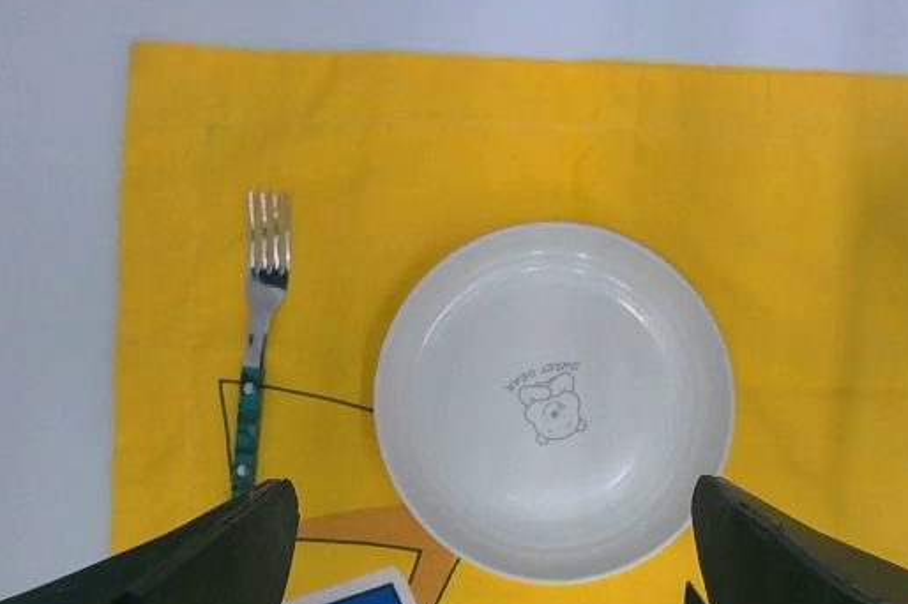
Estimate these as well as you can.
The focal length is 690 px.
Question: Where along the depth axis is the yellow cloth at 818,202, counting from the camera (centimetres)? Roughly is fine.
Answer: 41 centimetres.

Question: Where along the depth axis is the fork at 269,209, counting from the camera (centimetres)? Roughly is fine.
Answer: 40 centimetres.

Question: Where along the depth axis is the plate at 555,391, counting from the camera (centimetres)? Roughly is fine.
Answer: 40 centimetres.

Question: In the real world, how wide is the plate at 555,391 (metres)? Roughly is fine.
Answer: 0.20 metres.

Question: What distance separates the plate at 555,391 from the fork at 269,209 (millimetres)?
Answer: 197 millimetres.

